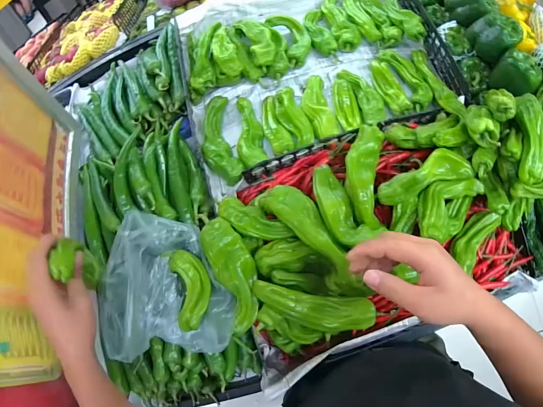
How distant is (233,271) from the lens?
0.445m

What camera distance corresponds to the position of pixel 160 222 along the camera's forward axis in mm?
457

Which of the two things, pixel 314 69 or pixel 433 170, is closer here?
pixel 433 170

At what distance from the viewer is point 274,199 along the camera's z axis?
458 mm

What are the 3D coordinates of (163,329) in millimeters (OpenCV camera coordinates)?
(-170, 182, 449)

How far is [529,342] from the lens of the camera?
9.21 inches

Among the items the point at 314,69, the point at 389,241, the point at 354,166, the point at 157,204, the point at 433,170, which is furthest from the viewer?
the point at 314,69

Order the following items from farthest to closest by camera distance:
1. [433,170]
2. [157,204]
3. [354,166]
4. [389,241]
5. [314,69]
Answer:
[314,69] → [157,204] → [354,166] → [433,170] → [389,241]

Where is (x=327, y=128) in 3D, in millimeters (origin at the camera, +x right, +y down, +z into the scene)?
(98, -139, 578)

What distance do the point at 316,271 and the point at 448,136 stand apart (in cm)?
28.0

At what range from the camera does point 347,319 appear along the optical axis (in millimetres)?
441

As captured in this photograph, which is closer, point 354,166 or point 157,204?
point 354,166

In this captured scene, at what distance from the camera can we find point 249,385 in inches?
19.75

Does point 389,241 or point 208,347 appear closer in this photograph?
point 389,241

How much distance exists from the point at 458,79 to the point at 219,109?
1.549 feet

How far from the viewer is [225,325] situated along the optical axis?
17.06 inches

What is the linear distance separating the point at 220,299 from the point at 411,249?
293 mm

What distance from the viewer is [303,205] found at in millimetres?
459

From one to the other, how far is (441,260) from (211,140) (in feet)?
1.546

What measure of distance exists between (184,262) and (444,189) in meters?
0.396

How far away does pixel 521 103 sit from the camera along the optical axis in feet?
1.308

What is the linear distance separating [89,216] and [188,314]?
251 millimetres

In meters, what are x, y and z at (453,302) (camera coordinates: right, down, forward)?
(0.165, 0.089, 0.254)
